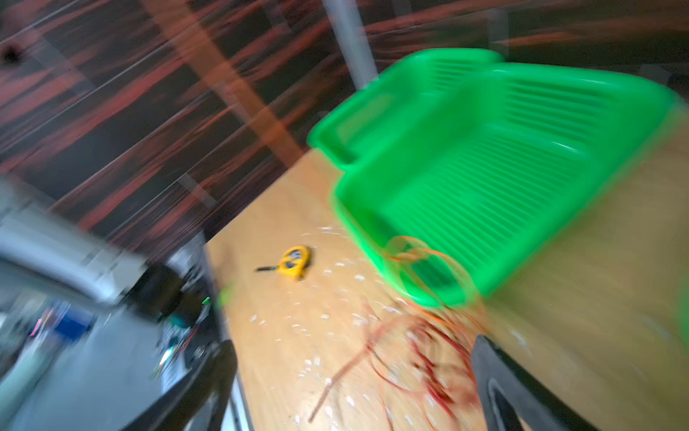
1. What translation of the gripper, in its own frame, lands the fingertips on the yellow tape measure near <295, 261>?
Left 104 mm, down 192 mm and forward 308 mm.
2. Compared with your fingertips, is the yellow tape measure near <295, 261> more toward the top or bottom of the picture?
Top.
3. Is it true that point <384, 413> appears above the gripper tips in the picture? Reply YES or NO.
NO.
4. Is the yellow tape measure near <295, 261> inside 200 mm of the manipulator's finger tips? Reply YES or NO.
NO.
